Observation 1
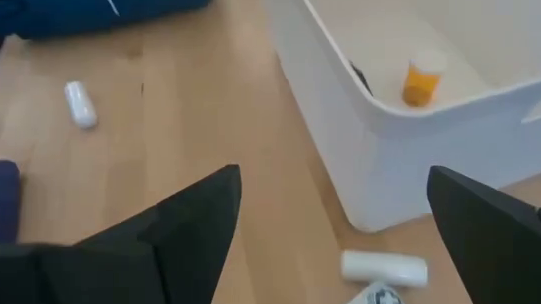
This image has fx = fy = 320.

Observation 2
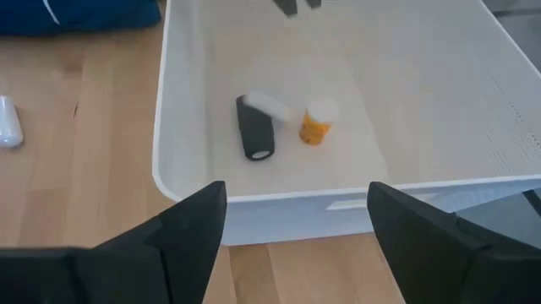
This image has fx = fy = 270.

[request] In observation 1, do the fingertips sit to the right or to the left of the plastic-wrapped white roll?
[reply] left
